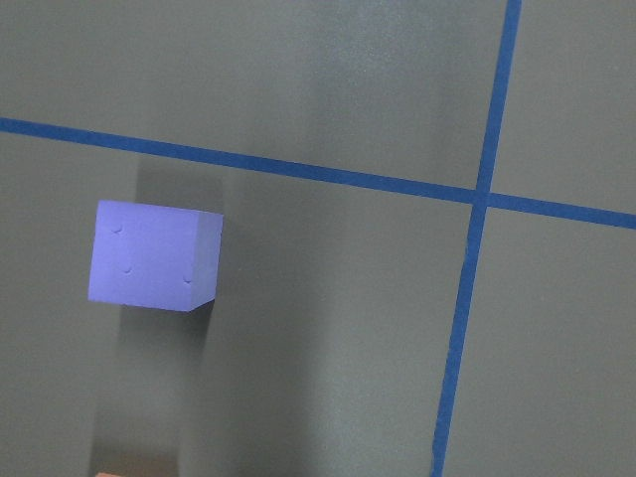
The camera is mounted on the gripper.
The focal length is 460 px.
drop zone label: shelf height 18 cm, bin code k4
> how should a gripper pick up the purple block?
grip it gently by two opposite sides
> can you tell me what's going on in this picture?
a purple block sits on a grey surface marked with crossing blue lines, with a bit of something orange peeking in at the bottom edge.
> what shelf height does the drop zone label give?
the label gives a shelf height of 18 cm.
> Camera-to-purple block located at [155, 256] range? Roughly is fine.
Approximately 27 cm.
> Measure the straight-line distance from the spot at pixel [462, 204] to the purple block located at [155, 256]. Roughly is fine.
Approximately 21 cm.
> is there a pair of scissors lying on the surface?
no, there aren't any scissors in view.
